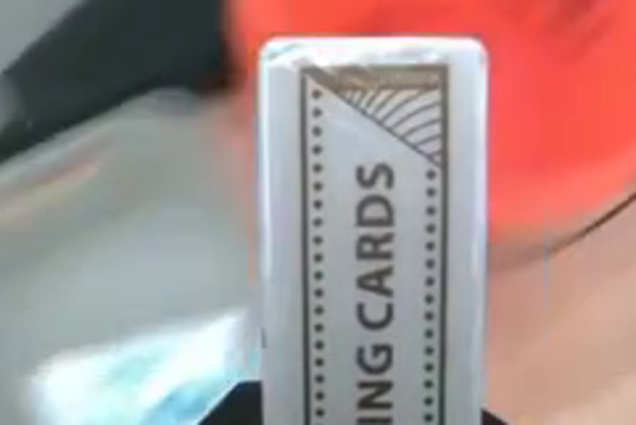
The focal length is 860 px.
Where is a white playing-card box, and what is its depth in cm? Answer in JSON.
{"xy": [368, 254], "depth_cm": 7.2}
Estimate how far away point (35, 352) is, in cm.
38.8
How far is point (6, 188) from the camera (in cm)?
33.9
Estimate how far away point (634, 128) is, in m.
0.303
